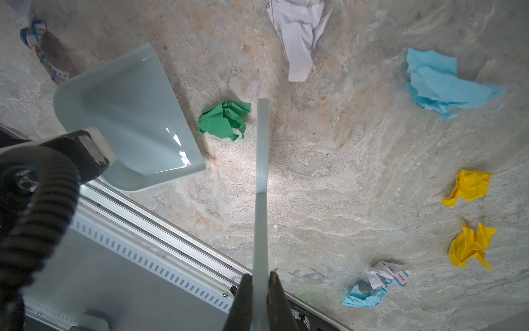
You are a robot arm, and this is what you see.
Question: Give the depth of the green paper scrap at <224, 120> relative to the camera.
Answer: The distance between the lens and the green paper scrap at <224, 120> is 19.9 cm.

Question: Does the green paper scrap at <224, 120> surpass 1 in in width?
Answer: yes

